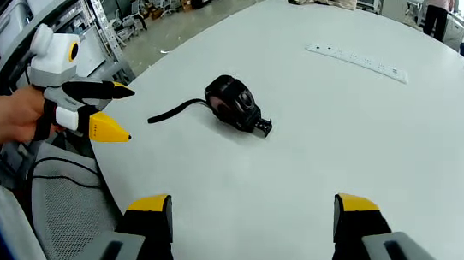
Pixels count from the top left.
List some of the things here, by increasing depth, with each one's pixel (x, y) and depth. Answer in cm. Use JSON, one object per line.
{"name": "black tape measure", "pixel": [227, 97], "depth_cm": 26.9}
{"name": "white power strip", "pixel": [396, 73], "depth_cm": 37.1}
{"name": "gray metal shelf", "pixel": [110, 67], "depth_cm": 75.2}

